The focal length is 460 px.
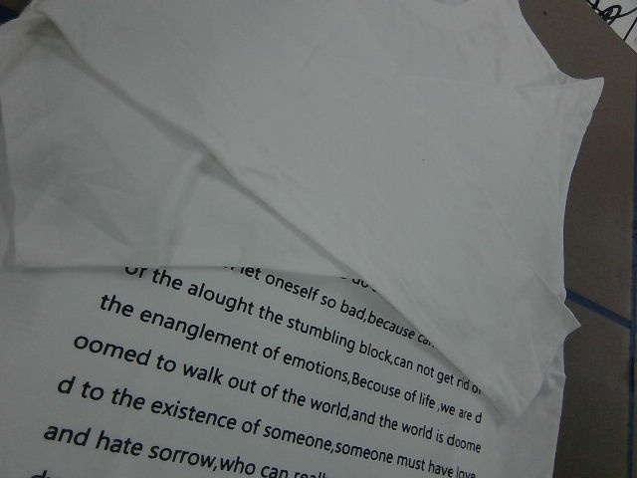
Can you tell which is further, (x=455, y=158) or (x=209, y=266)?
(x=455, y=158)

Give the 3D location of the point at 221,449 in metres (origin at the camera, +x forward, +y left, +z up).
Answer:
(0.273, 0.058, -0.123)

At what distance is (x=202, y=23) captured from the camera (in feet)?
1.010

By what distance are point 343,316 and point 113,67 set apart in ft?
0.714

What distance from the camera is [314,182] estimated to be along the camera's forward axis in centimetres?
33.2

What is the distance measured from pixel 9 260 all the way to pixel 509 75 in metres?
0.472

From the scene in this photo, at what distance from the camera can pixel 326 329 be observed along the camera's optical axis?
0.324 metres

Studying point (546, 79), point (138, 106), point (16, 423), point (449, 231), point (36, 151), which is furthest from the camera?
point (546, 79)

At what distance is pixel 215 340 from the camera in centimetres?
28.1

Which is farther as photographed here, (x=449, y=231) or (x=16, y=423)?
(x=449, y=231)

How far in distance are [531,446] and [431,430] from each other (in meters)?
0.126

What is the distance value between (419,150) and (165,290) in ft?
0.786

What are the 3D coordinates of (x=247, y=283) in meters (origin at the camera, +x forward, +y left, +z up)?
(0.298, 0.046, -0.027)

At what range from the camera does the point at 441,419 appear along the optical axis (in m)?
0.365

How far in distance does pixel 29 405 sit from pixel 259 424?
126 millimetres

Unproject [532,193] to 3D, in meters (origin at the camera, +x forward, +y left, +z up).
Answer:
(0.466, -0.215, 0.048)

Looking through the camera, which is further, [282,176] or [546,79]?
[546,79]

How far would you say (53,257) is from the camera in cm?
24.1

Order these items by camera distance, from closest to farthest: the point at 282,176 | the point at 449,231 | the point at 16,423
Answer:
the point at 16,423 < the point at 282,176 < the point at 449,231

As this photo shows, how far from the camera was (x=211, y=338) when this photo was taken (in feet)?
0.919

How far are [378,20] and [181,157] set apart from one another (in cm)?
22.3

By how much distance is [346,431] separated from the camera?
0.319m

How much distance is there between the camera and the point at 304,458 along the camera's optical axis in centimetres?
29.9
